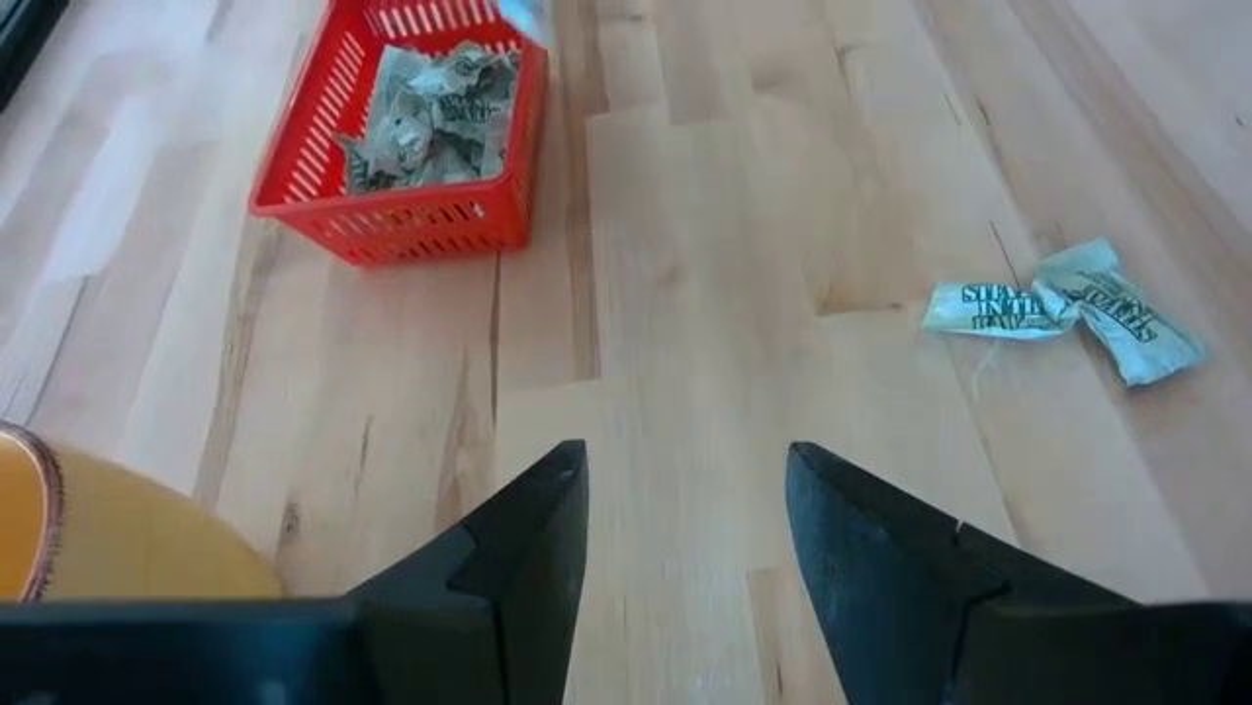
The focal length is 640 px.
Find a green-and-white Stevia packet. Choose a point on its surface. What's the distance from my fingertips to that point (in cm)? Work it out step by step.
Where the fingertips would meet: pixel (690, 469), depth ≈ 11.0 cm
Green-and-white Stevia packet: pixel (1080, 282), depth ≈ 22.8 cm
Ahead = object depth − fingertip depth = 22.8 − 11.0 = 11.8 cm
Right of the fingertips ≈ 15.3 cm
Down from the fingertips ≈ -4.7 cm
Straight-line distance = √(ahead² + right² + down²) = √(11.8² + 15.3² + (-4.7)²) = 19.9 cm
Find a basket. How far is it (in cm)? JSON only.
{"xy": [462, 218], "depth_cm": 26.0}
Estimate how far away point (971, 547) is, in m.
0.07
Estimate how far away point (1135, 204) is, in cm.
24.9
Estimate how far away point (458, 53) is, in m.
0.30
